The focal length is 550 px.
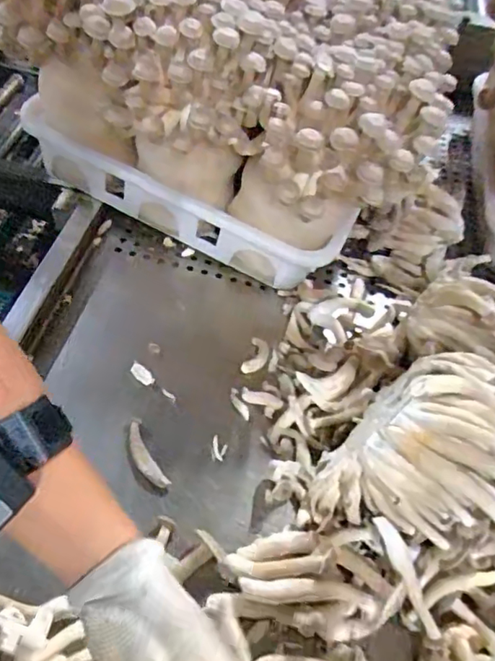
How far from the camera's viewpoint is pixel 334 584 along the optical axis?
0.467 meters

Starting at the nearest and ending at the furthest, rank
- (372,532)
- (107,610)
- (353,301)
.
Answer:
(107,610) < (372,532) < (353,301)

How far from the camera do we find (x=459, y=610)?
49.4cm

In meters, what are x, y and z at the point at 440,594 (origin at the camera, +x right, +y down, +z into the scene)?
(0.158, 0.220, 0.487)

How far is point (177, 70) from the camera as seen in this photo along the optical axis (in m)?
0.514

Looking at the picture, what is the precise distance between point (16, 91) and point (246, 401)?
76.68 inches

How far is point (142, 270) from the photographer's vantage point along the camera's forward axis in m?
0.737

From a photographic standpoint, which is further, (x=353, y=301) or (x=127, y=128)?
(x=353, y=301)

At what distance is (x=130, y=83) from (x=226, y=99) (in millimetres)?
104

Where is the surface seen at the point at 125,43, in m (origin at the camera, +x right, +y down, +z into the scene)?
(-0.122, -0.284, 0.526)

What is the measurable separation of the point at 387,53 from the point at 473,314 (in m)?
0.283

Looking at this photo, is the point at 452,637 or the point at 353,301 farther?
the point at 353,301

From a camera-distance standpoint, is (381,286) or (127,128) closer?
(127,128)

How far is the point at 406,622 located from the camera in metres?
0.490

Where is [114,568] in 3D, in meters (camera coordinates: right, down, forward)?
(-0.079, 0.139, 0.319)

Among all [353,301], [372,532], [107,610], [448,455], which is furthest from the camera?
[353,301]

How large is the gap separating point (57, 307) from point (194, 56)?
0.335 meters

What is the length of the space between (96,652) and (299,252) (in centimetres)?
45.9

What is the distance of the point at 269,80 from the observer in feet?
1.831

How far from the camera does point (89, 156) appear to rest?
669mm

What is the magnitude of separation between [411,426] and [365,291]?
0.340 meters

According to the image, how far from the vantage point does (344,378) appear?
1.948 ft

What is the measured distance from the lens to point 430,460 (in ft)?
1.451
